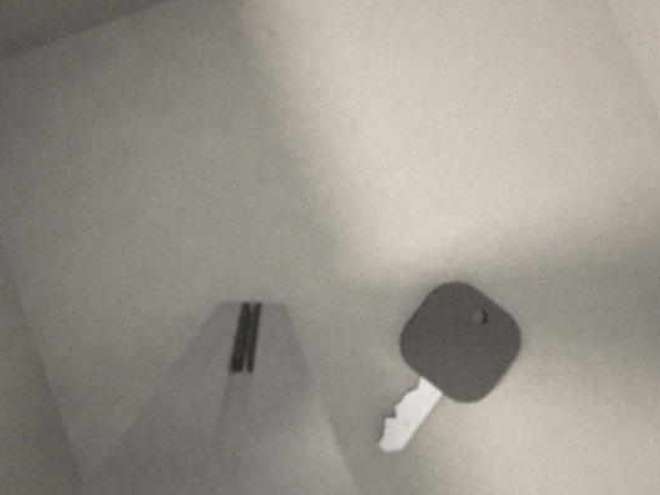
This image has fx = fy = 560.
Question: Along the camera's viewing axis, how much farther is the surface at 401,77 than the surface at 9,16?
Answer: 2.5 centimetres

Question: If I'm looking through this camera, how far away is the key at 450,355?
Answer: 15.3 centimetres

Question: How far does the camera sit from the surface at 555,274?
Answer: 16.0 centimetres

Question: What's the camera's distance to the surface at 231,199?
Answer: 15.4 centimetres

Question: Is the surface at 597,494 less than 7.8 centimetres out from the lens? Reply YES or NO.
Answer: NO

